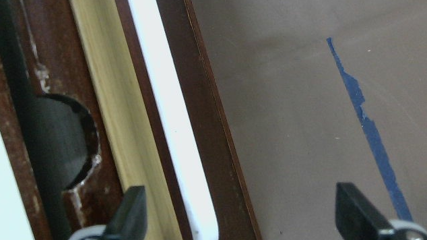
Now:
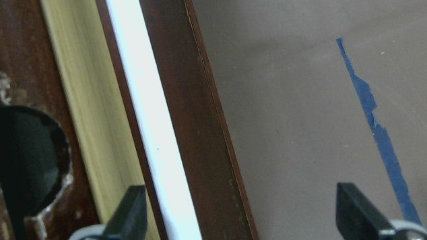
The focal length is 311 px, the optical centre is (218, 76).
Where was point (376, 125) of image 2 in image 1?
[365, 117]
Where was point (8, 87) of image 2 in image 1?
[47, 77]
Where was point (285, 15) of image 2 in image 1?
[279, 17]
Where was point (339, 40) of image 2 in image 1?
[329, 39]
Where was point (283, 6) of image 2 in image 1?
[278, 9]
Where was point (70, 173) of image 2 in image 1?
[98, 154]
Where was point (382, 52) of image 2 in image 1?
[369, 50]
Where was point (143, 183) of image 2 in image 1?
[158, 165]
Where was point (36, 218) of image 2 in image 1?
[72, 191]
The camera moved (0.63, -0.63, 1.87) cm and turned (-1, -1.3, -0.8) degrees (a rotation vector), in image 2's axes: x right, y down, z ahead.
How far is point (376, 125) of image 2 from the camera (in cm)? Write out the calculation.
Match in image 1: (365, 117)
Lens distortion: small
Without the rotation = (365, 117) rotated by (1, 1.3, 0.8) degrees = (373, 114)
Parallax in y = 114 - 125 = -11 px
Pixels from centre = 114 - 76 = 38 px
Depth = (focal length * move down - pixels from centre * move ahead) / parallax = (311 * (-0.63) - 38 * 1.87) / (-11) = (-195.93 - 71.06) / (-11) = -266.99 / (-11) = 24.3 cm
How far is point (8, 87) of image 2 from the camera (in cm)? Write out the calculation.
Match in image 1: (47, 77)
Lens distortion: small
Without the rotation = (47, 77) rotated by (1, 1.3, 0.8) degrees = (56, 69)
Parallax in x = 56 - 8 = 48 px
Pixels from centre = 56 - 218 = -162 px
Depth = (focal length * move right - pixels from centre * move ahead) / parallax = (311 * 0.63 - (-162) * 1.87) / 48 = (195.93 - (-302.94)) / 48 = 498.87 / 48 = 10.4 cm
